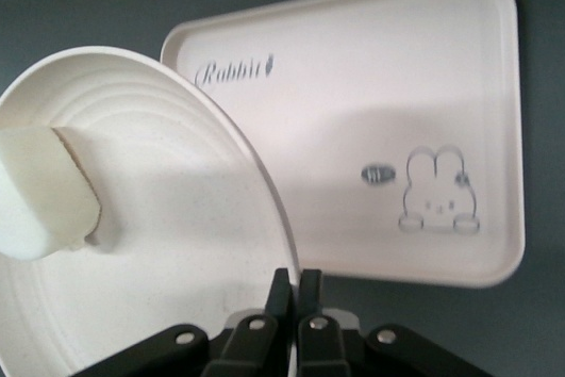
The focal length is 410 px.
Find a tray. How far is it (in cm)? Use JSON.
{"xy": [399, 88], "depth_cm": 30.9}
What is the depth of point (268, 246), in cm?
17.8
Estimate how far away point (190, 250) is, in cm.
19.9
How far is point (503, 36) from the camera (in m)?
0.279
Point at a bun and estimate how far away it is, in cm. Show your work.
Position in the image: (32, 196)
Endpoints: (37, 127), (37, 259)
Apparent span = 259 - 127 = 132 px
Real span ≈ 6.3 cm
Distance = focal length * real span / apparent span = 410 * 6.3 / 132 = 19.6 cm
